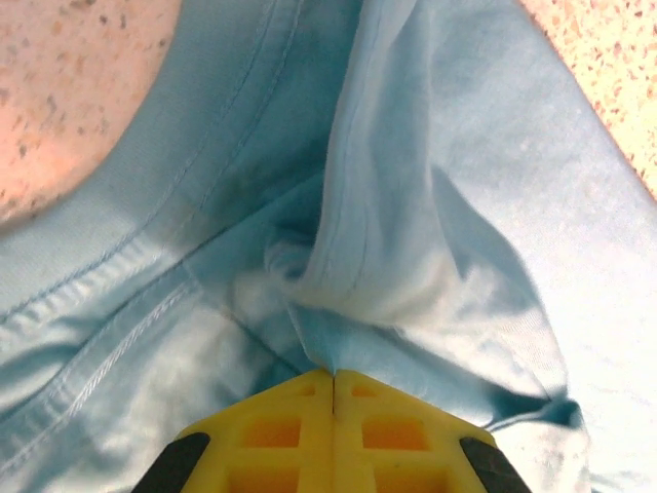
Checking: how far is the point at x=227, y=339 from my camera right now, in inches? 4.5 inches.
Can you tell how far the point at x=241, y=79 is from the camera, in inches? 4.0 inches.
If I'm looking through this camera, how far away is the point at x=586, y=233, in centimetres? 13.1 centimetres.
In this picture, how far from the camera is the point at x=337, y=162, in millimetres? 97 millimetres.
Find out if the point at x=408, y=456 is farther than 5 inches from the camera Nope.
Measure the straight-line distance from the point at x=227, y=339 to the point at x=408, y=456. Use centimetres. 7.0 centimetres.
